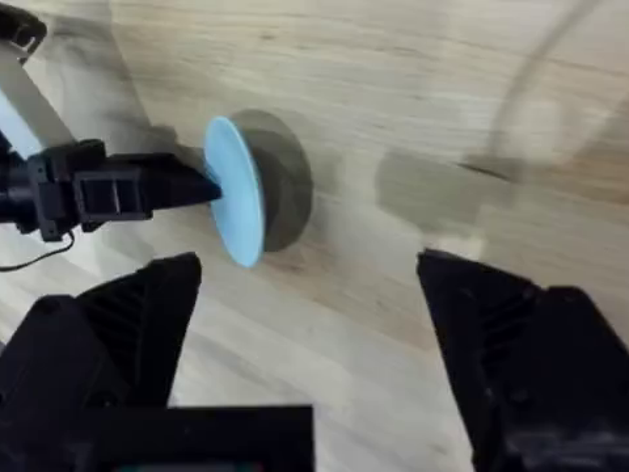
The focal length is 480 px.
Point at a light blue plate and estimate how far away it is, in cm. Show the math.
Location: (231, 165)
Endpoints: (226, 118), (245, 266)
Apparent span = √((245 - 226)² + (266 - 118)²) = 149 px
True span ≈ 11.2 cm
Depth = focal length · true span / apparent span = 480 · 11.2 / 149 = 36.1 cm
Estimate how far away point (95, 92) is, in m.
0.465
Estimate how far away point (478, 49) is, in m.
0.270
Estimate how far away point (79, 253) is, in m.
0.563
